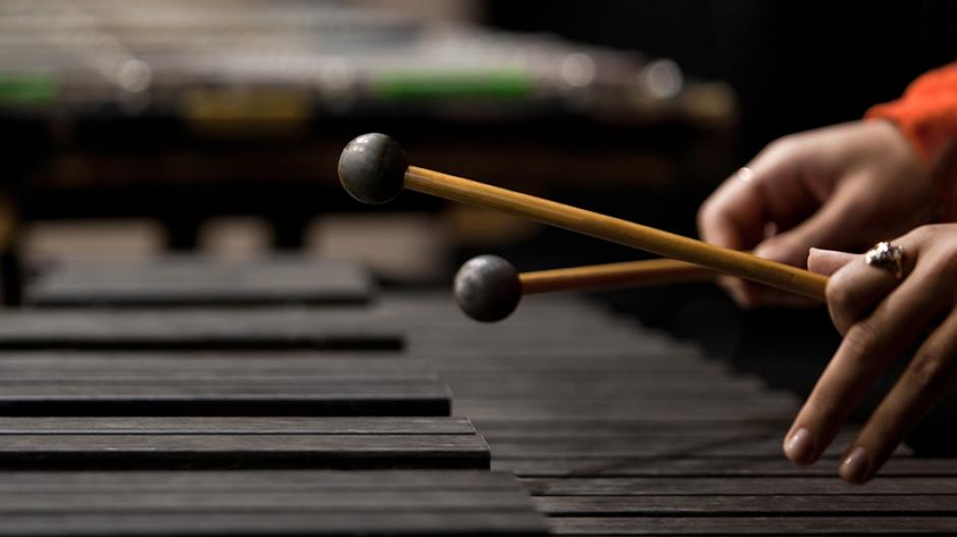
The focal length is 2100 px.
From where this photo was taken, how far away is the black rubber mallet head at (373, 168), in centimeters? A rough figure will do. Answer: Somewhere near 91 centimeters.
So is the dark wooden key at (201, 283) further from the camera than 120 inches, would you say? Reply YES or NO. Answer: NO
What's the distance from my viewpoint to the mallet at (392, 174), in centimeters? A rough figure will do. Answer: Depth: 91 centimeters.
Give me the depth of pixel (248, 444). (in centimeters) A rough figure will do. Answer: Roughly 91 centimeters.
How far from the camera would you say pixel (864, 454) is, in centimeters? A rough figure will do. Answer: Its depth is about 91 centimeters.
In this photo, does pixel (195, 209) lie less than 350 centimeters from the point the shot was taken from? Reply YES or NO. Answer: YES
